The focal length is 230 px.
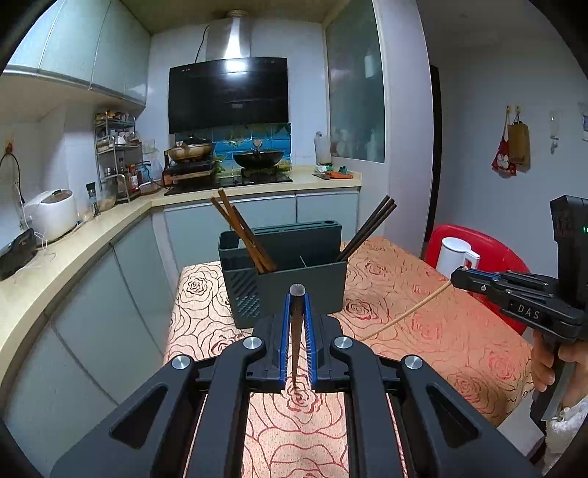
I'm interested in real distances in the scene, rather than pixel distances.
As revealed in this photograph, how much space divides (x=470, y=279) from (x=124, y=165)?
1649mm

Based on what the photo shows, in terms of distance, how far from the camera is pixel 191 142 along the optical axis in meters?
1.183

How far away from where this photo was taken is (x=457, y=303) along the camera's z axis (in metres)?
0.405

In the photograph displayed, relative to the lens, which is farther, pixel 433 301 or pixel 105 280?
pixel 105 280

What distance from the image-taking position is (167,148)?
140.4 centimetres

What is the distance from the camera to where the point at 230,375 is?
0.203 ft

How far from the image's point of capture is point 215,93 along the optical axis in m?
1.233

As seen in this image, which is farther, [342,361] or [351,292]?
[351,292]

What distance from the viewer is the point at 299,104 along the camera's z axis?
1496 millimetres

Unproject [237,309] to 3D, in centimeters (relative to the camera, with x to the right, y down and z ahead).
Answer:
(-9.7, 11.3, 37.2)

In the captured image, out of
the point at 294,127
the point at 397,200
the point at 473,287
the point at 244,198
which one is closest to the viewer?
the point at 473,287

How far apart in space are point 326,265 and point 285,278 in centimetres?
7.2

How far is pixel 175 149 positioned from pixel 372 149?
1125mm

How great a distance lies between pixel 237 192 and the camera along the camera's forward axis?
3.737ft

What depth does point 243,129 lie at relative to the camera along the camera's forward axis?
149.4 cm

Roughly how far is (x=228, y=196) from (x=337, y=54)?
1.302 metres

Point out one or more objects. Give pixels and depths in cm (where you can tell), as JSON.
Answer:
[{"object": "caddy", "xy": [326, 290], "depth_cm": 39.8}, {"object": "rose cloth", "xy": [423, 324], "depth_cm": 36.9}, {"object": "dark chopstick", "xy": [296, 342]}]

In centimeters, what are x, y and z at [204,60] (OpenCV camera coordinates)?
(-64.3, -132.8, 114.3)
